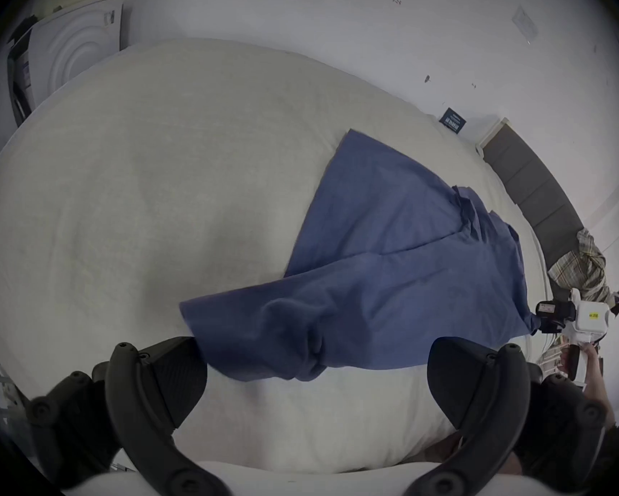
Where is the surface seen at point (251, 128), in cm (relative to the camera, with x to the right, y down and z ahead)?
(-8.0, -16.2, 24.1)

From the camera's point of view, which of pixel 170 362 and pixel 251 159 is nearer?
pixel 170 362

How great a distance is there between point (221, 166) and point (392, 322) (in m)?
0.238

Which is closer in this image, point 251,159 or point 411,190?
point 251,159

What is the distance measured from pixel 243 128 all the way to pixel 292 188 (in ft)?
0.394

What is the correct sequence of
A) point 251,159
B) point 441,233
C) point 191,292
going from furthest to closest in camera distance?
1. point 441,233
2. point 251,159
3. point 191,292

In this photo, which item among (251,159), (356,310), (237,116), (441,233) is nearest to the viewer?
(356,310)

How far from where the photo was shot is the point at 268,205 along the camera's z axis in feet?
0.647

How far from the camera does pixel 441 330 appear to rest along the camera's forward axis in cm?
19.9

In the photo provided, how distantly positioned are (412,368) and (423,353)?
0.80 inches

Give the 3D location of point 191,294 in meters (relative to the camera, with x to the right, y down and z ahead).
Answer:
(-0.091, 0.037, 0.139)

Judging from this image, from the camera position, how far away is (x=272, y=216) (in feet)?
0.635

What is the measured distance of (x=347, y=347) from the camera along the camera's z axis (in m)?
0.157

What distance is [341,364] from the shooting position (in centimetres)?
14.9

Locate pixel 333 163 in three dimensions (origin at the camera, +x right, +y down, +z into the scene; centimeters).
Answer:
(3.2, -11.1, 25.6)

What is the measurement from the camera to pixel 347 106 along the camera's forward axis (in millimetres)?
389

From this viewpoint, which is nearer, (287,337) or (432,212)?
(287,337)

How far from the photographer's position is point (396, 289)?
0.201 metres

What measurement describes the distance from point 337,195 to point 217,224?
0.136 meters

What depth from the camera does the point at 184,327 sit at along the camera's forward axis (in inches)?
5.02

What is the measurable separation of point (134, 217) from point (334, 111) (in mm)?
382

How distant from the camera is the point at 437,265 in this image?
245mm

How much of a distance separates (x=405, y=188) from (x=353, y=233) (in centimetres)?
14.8
